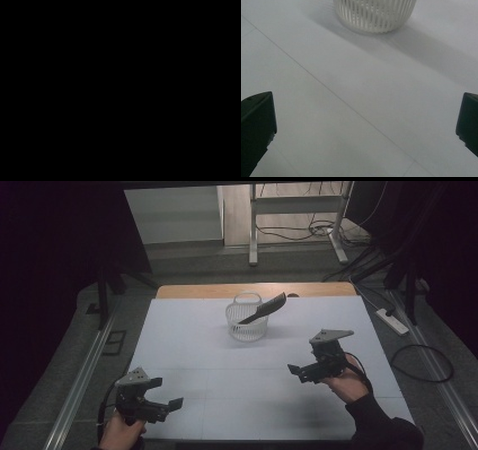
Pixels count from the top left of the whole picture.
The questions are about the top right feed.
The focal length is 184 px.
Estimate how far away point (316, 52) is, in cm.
26.8
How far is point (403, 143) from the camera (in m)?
0.198
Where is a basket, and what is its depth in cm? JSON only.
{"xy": [374, 8], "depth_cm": 23.3}
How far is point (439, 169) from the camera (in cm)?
18.4
